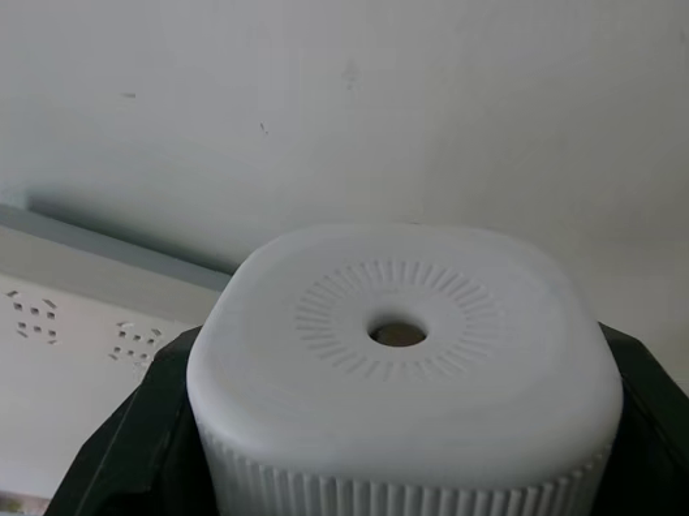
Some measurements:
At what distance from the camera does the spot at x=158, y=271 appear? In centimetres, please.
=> Maybe 19.5 centimetres.
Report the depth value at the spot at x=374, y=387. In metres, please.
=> Its depth is about 0.060 metres.
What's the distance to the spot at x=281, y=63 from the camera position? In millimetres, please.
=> 142 millimetres or so.
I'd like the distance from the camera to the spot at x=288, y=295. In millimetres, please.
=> Its depth is about 75 millimetres.
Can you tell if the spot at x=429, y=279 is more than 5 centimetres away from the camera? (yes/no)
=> Yes
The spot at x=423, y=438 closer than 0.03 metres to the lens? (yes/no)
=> No
